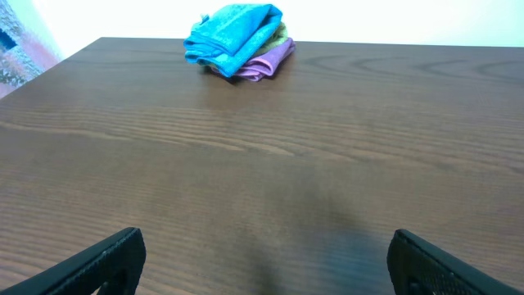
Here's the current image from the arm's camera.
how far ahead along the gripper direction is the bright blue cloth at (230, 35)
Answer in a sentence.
In the gripper's forward direction, the gap from the tips to the bright blue cloth at (230, 35) measures 36.4 centimeters.
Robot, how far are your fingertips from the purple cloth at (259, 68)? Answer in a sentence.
The purple cloth at (259, 68) sits 38.5 centimeters from the gripper's fingertips.
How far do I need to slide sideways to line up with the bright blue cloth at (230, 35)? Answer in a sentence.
The lateral offset of the bright blue cloth at (230, 35) from the gripper fingertips is 5.1 centimeters to the left.
